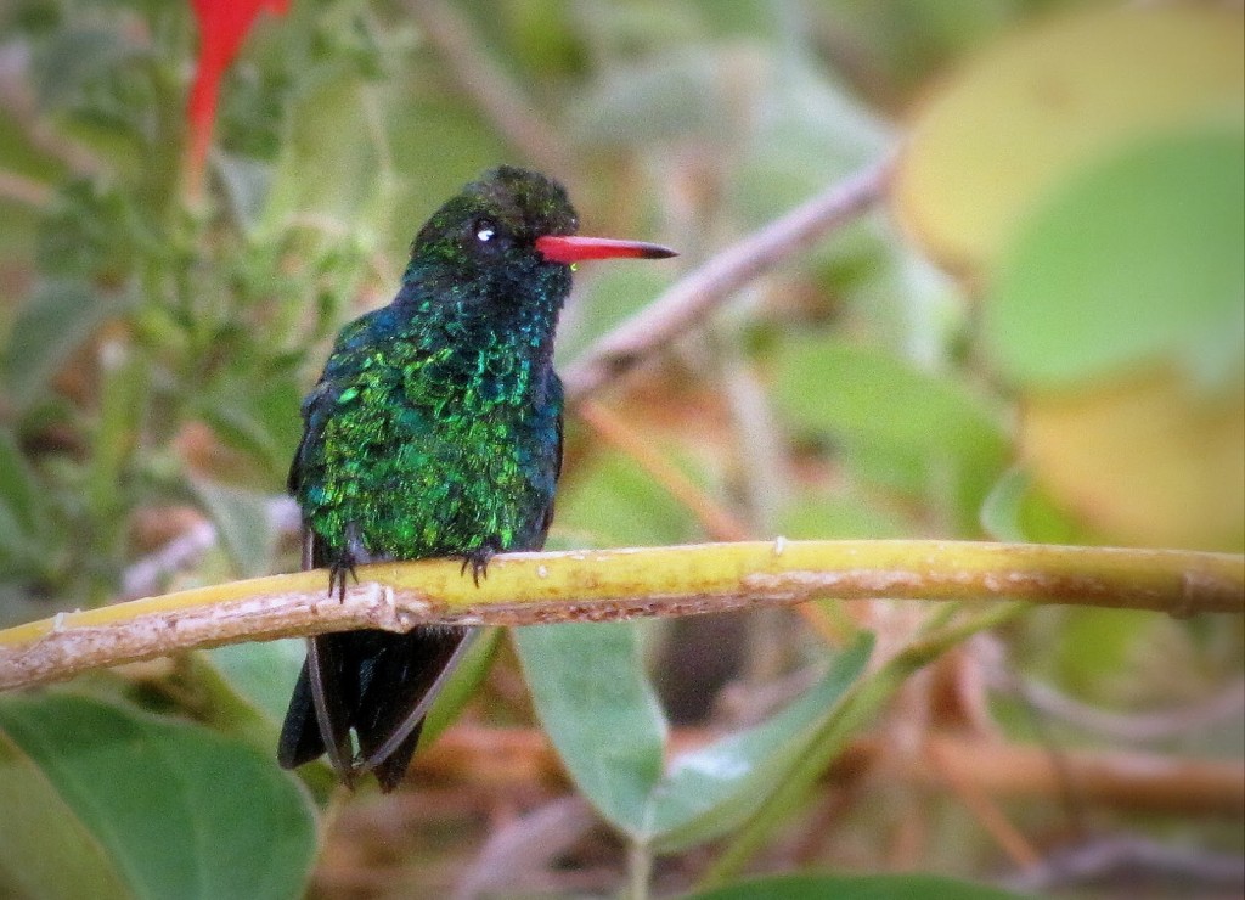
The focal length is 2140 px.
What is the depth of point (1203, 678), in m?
0.347
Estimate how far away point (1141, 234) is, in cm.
17.3
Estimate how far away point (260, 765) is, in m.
0.222
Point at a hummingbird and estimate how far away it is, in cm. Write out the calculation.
Pixel: (432, 449)
Endpoints: (332, 763), (527, 170)
Size in pixels = √((527 − 332)² + (763 − 170)²) = 624 px
Physical size ≈ 7.3 cm
Depth = focal length × physical size / size in pixels = 2140 × 7.3 / 624 = 25.0 cm
